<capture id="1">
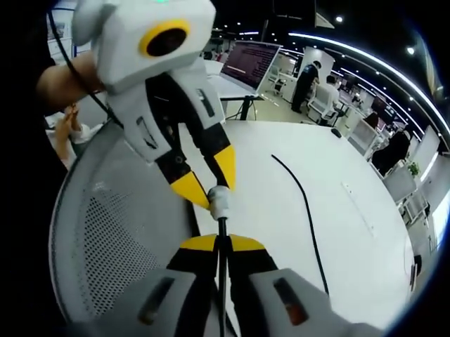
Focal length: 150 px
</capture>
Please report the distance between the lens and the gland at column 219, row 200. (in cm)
12.1 cm
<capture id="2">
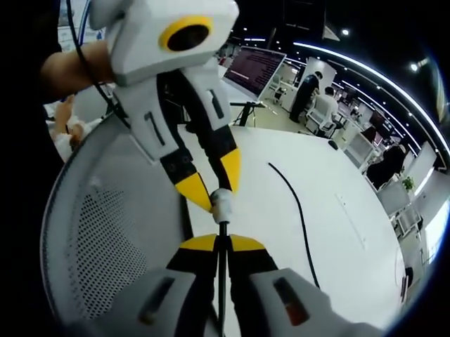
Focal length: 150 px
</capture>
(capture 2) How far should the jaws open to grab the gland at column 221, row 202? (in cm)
1.6 cm
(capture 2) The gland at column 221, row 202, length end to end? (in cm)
2.9 cm
